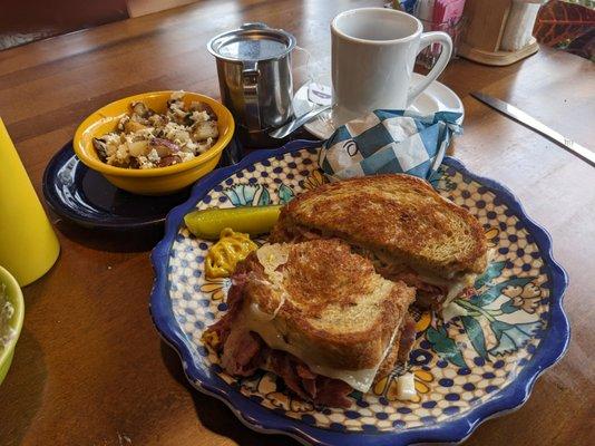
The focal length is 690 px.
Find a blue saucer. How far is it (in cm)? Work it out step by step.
Location: (103, 195)
Opposite edges: (45, 188), (183, 202)
Size in pixels = sqrt((183 - 45)**2 + (202 - 188)**2) = 139 px
True size ~ 10.9 cm
Depth = focal length * true size / size in pixels = 690 * 10.9 / 139 = 54.1 cm
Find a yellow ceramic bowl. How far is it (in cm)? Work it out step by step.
Location: (157, 174)
Opposite edges: (75, 147), (228, 143)
Size in pixels = sqrt((228 - 75)**2 + (147 - 143)**2) = 153 px
True size ~ 11.8 cm
Depth = focal length * true size / size in pixels = 690 * 11.8 / 153 = 53.2 cm
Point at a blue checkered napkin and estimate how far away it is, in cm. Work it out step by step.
Location: (389, 144)
Opposite edges: (320, 157), (461, 129)
Size in pixels = sqrt((461 - 320)**2 + (157 - 129)**2) = 144 px
True size ~ 11.3 cm
Depth = focal length * true size / size in pixels = 690 * 11.3 / 144 = 54.1 cm
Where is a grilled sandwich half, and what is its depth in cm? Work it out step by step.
Location: (393, 232)
Opposite edges: (295, 199), (487, 261)
Size in pixels = sqrt((487 - 295)**2 + (261 - 199)**2) = 202 px
True size ~ 13.9 cm
Depth = focal length * true size / size in pixels = 690 * 13.9 / 202 = 47.5 cm
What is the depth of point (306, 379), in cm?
40.8
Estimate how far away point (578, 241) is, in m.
0.508
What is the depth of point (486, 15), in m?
0.707
